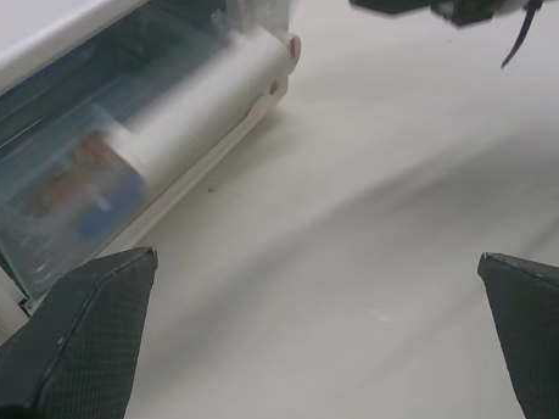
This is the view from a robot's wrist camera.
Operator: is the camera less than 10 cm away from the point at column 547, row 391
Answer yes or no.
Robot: Yes
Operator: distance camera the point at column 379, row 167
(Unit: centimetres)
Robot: About 41.1 cm
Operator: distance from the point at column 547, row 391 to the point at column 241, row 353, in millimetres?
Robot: About 251 mm
